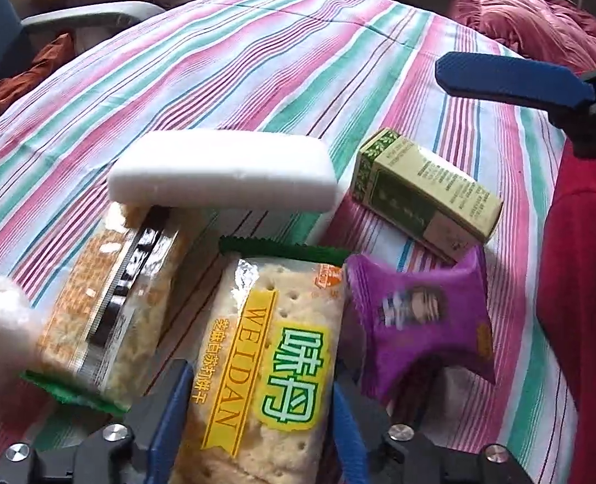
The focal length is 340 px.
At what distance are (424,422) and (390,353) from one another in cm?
4.1

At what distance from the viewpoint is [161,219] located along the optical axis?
137 millimetres

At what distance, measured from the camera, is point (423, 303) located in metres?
0.109

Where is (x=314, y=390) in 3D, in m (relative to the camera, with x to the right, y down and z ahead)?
(0.006, 0.047, 0.101)

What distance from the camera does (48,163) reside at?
189 mm

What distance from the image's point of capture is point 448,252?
154mm

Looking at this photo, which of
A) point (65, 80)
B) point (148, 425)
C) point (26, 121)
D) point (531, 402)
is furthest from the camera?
point (65, 80)

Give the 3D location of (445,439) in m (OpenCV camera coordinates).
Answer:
(0.062, 0.076, 0.110)

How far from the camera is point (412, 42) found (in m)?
0.339

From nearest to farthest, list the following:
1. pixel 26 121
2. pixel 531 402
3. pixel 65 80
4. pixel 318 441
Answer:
pixel 318 441 < pixel 531 402 < pixel 26 121 < pixel 65 80

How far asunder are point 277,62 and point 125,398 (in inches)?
10.87

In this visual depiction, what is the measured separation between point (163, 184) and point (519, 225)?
0.199 metres

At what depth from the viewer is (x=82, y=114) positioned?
0.222 metres

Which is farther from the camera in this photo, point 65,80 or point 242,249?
point 65,80

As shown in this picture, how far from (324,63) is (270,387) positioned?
27.4 cm

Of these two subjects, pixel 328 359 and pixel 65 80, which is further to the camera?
pixel 65 80

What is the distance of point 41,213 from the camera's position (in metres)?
0.164

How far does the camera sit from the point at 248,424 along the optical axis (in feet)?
0.307

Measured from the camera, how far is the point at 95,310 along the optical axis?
0.113 metres

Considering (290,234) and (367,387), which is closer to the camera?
(367,387)

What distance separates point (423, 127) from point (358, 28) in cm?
20.7

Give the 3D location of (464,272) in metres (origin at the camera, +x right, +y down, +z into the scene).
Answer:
(0.061, 0.010, 0.113)

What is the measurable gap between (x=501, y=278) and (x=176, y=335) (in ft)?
0.531
